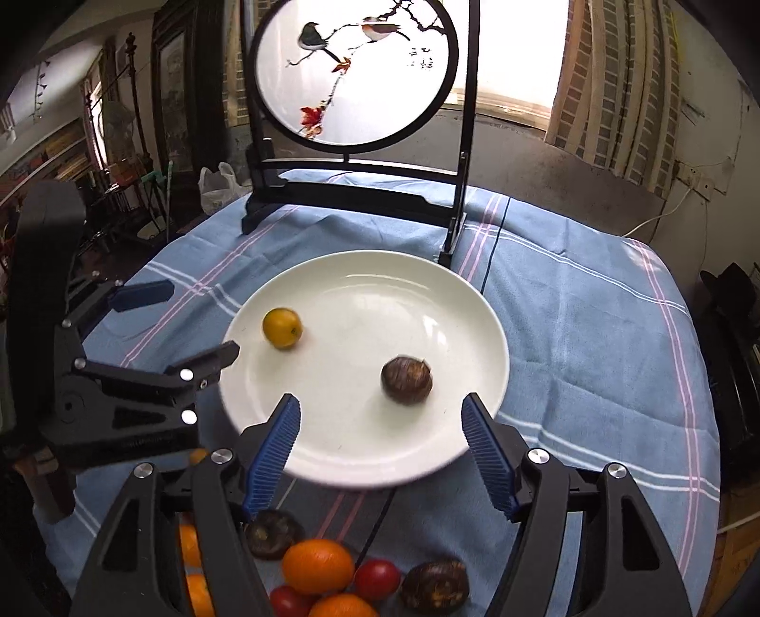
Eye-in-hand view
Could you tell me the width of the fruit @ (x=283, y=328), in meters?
0.035 meters, roughly.
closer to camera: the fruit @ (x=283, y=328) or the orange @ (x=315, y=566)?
Going with the orange.
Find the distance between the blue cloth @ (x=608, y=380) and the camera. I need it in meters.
Its depth is about 0.244 meters.
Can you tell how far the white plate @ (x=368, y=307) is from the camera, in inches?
The white plate @ (x=368, y=307) sits about 12.2 inches away.
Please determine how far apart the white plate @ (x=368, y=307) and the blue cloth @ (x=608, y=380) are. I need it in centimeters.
approx 28.0 centimeters
